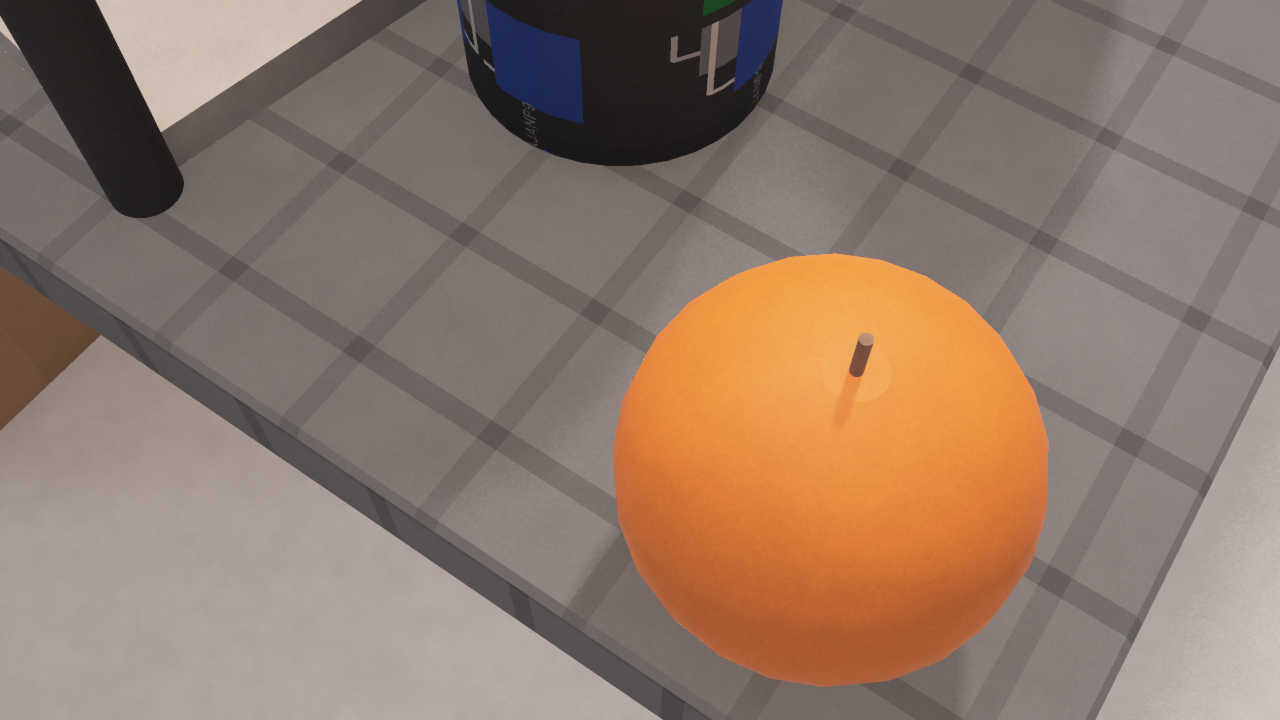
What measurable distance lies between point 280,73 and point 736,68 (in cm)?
12.1

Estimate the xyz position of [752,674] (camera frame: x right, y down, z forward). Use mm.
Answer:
(23, 65, 258)

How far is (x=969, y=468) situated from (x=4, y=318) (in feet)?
4.039

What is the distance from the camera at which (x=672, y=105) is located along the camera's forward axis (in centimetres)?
30.0

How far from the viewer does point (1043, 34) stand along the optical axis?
34.9cm

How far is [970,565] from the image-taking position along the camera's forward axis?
0.680ft

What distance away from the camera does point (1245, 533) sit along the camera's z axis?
49.53 inches

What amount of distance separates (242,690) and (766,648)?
106.7 centimetres

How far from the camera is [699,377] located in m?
0.215

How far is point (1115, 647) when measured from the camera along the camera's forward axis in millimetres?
262

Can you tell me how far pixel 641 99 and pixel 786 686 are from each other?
13.8 cm

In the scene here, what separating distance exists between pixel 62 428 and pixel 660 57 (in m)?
1.198

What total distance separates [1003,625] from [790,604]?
0.079m

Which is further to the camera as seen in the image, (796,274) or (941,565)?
(796,274)

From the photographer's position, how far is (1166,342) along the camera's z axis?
0.982 feet

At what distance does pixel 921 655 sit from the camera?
217 millimetres

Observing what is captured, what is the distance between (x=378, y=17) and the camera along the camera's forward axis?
34.4 centimetres

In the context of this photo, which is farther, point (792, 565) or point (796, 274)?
point (796, 274)

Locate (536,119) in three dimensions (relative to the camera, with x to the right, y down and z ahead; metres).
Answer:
(-0.026, -0.060, 0.310)

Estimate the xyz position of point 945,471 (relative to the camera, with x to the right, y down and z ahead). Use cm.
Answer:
(5.0, 1.8, 20.4)
